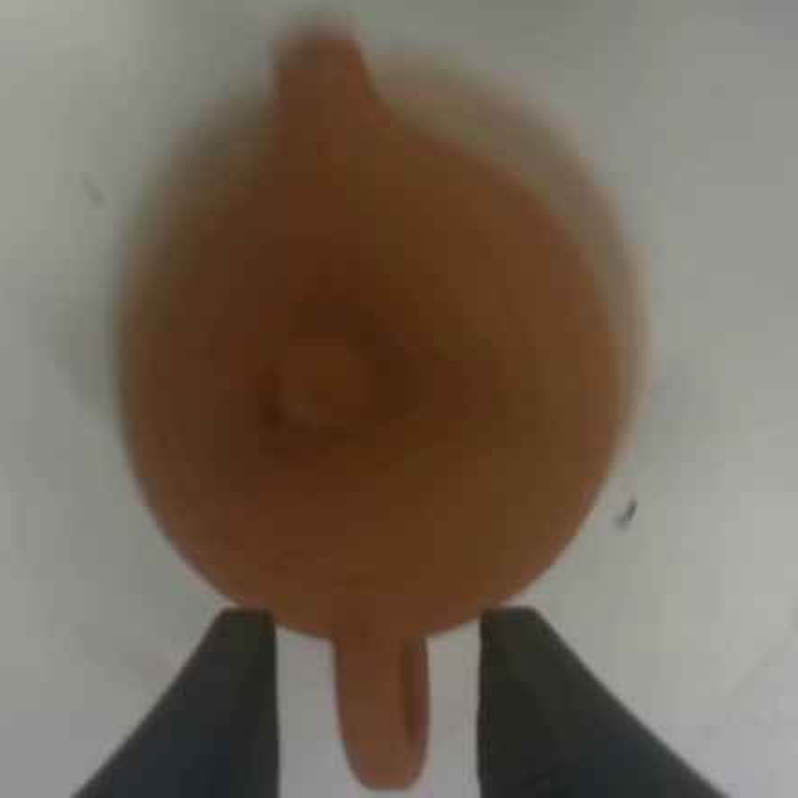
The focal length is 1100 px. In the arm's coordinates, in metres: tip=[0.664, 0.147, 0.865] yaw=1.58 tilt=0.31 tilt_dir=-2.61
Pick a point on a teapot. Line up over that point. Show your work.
Teapot: pixel (365, 405)
Spot straight below the gripper: (456, 434)
Error right in the picture ≈ -0.020 m
Error up in the picture ≈ 0.005 m
Picture right, in the arm's axes = (cos(yaw), sin(yaw)) = (cos(1.58), sin(1.58)) = (-0.009, 1.000)
Picture up, in the arm's axes = (-sin(yaw), cos(yaw)) = (-1.000, -0.009)
Move = error right × picture right + error up × picture up = -0.020 × (-0.009, 1.000) + 0.005 × (-1.000, -0.009) = (-0.005, -0.020) m
New position = tip + move = (0.664, 0.147) + (-0.005, -0.020) = (0.659, 0.127) m
Length of the move = √((-0.005)² + (-0.020)²) = 0.021 m
Lined up to begin with (within 0.02 m)? 0.021 ≥ 0.02, so no
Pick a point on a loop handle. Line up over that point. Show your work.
Loop handle: pixel (379, 733)
Spot straight below the gripper: (456, 434)
Error right in the picture ≈ -0.020 m
Error up in the picture ≈ -0.076 m
Picture right, in the arm's axes = (cos(yaw), sin(yaw)) = (cos(1.58), sin(1.58)) = (-0.009, 1.000)
Picture up, in the arm's axes = (-sin(yaw), cos(yaw)) = (-1.000, -0.009)
Move = error right × picture right + error up × picture up = -0.020 × (-0.009, 1.000) + (-0.076) × (-1.000, -0.009) = (0.076, -0.019) m
New position = tip + move = (0.664, 0.147) + (0.076, -0.019) = (0.740, 0.128) m
Length of the move = √(0.076² + (-0.019)²) = 0.078 m
Lined up to begin with (within 0.02 m)? 0.078 ≥ 0.02, so no
